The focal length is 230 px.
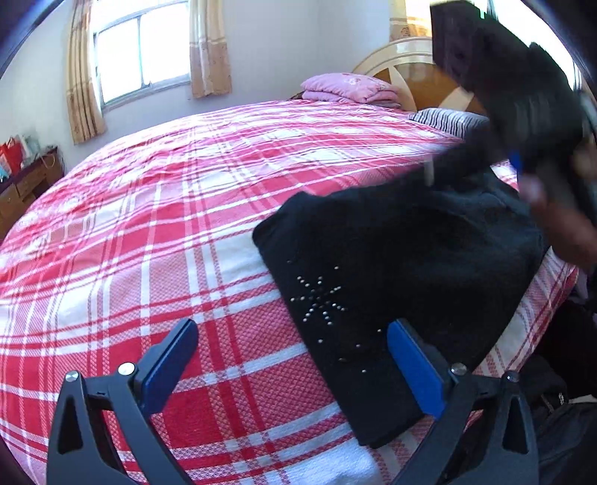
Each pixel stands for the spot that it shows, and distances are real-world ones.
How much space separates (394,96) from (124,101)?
2.273 metres

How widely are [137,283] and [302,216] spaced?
0.440 feet

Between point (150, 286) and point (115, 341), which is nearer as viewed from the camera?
point (115, 341)

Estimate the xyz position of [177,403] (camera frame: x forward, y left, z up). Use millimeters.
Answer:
(93, 62, -81)

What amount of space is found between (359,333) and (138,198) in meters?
0.306

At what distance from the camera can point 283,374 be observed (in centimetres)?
11.0

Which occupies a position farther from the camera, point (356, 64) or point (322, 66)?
point (322, 66)

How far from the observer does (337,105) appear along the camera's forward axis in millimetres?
956

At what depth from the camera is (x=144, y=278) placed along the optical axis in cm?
15.0

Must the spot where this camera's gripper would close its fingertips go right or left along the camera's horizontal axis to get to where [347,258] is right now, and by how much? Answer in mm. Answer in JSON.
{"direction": "right", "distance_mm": 34}

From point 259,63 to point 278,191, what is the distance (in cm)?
226.0

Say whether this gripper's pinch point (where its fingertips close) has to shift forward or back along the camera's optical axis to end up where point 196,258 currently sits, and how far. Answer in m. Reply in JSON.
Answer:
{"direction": "forward", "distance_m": 0.037}

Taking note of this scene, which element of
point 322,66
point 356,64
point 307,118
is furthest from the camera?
point 322,66

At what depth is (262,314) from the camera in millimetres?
136

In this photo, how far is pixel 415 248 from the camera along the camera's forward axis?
13.4cm

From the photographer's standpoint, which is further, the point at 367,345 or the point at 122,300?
the point at 122,300

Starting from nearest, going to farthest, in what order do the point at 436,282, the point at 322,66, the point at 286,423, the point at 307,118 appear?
1. the point at 286,423
2. the point at 436,282
3. the point at 307,118
4. the point at 322,66

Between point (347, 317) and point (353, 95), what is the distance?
50.04 inches

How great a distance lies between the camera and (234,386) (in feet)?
0.341

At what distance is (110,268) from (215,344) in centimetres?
12.9

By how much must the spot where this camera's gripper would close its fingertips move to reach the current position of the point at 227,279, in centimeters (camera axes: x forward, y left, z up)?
(2.4, 4.4, 1.7)

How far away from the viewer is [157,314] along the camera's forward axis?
5.09 inches

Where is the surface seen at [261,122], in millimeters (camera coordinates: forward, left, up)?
(560, 82, 368)

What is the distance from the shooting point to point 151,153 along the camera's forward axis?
446 millimetres

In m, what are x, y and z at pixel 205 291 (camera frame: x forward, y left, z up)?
(0.146, 0.058, -0.025)

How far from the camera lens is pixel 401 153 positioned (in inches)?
13.82

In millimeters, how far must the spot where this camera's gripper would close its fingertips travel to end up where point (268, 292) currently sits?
25
